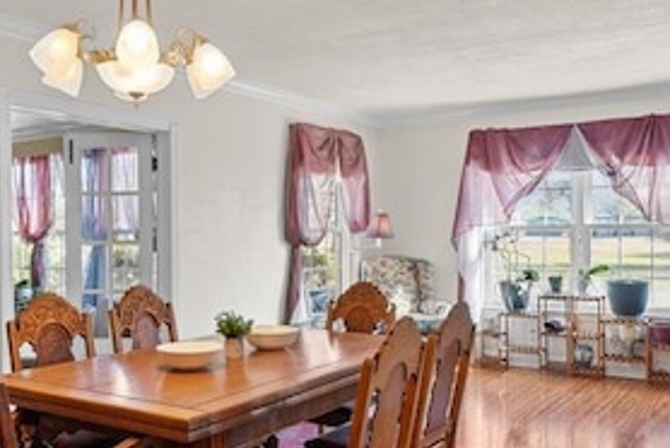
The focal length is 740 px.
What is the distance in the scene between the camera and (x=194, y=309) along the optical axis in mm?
4898

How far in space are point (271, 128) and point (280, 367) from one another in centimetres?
337

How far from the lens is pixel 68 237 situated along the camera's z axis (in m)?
4.90

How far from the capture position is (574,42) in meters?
4.42

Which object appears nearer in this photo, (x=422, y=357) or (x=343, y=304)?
(x=422, y=357)

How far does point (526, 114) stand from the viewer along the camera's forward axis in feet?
21.6

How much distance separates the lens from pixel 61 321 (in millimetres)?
2980

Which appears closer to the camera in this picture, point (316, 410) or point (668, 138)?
point (316, 410)

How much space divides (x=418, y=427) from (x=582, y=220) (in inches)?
176

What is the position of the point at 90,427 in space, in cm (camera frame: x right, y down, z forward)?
(-72, 60, 212)

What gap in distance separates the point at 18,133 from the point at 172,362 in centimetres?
397

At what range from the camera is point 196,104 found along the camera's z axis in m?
4.93

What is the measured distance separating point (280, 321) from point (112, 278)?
154 centimetres

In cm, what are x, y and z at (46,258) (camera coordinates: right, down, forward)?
(-278, 34, 698)

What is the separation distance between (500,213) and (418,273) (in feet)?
3.13

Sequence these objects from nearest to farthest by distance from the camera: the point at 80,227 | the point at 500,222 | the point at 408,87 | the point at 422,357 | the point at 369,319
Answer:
the point at 422,357, the point at 369,319, the point at 80,227, the point at 408,87, the point at 500,222

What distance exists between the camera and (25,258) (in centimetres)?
715

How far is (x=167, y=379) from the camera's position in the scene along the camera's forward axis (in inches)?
93.8

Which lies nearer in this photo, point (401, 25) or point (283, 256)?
point (401, 25)

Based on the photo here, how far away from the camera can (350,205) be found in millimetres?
6659

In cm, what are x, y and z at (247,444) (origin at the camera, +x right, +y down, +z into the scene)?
(-26, 65, 214)

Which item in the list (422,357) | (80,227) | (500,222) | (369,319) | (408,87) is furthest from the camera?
(500,222)

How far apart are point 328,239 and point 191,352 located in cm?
409
